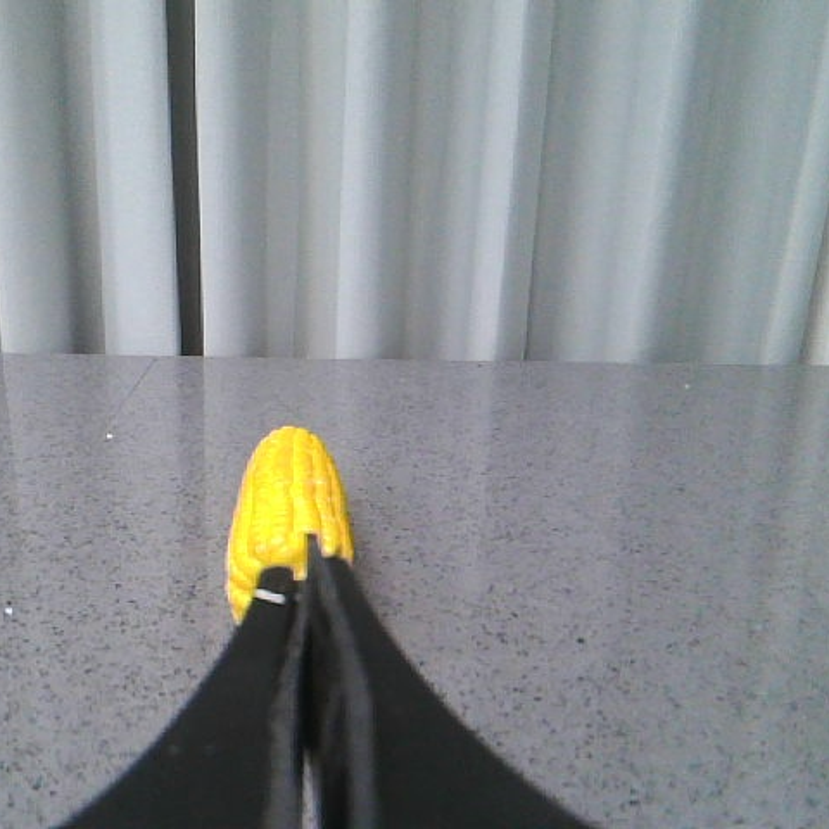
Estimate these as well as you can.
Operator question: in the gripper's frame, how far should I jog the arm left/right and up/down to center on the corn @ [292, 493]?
Shift 0.5 centimetres left and 8.0 centimetres down.

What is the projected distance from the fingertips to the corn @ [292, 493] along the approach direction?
19.5 centimetres from the fingertips.

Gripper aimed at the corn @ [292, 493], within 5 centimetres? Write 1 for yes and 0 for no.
0

